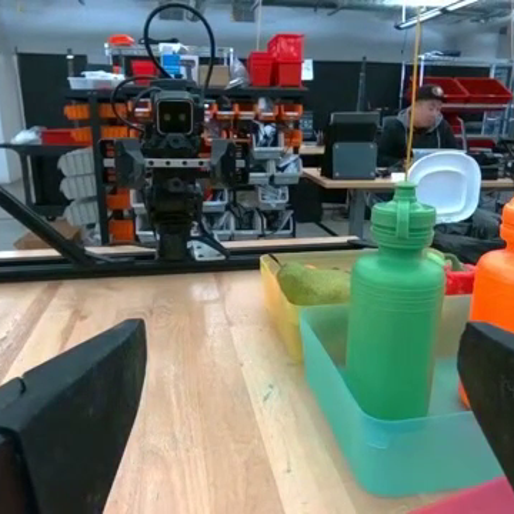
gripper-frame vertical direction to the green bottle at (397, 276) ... down
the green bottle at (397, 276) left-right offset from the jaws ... 9.3 centimeters to the right
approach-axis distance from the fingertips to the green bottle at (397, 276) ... 21.7 centimeters
